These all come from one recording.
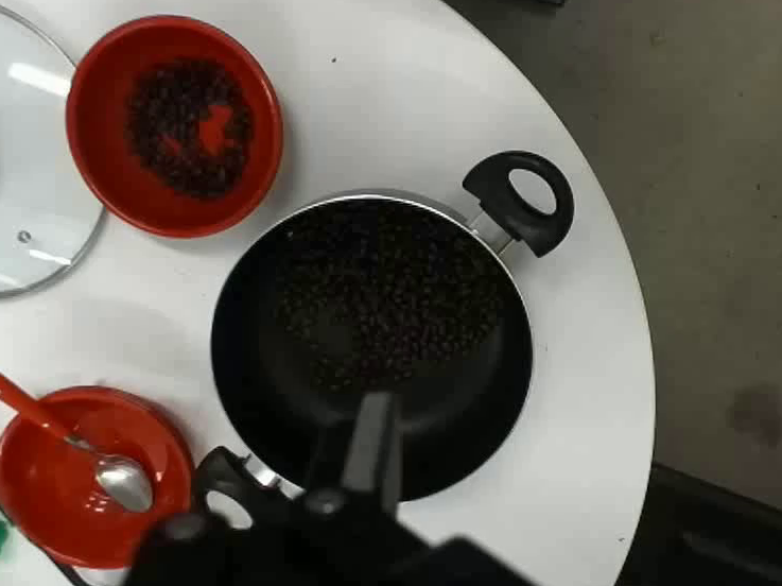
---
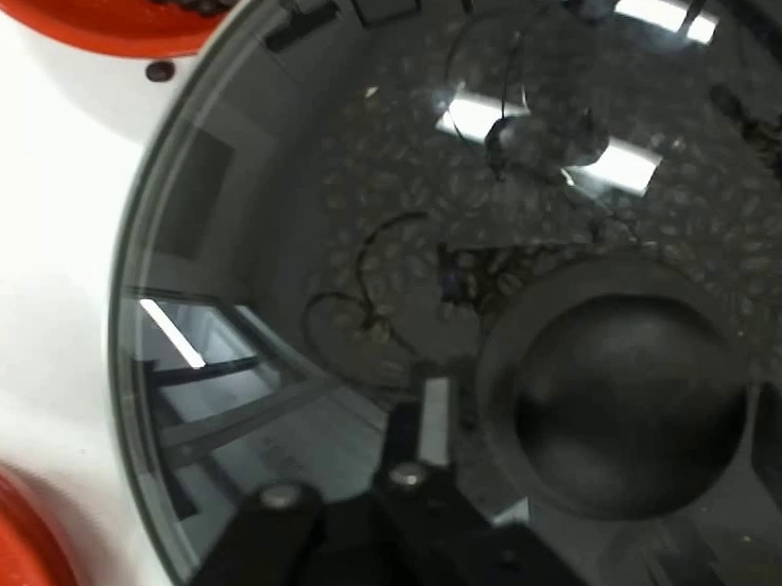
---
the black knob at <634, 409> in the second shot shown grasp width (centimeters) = 5
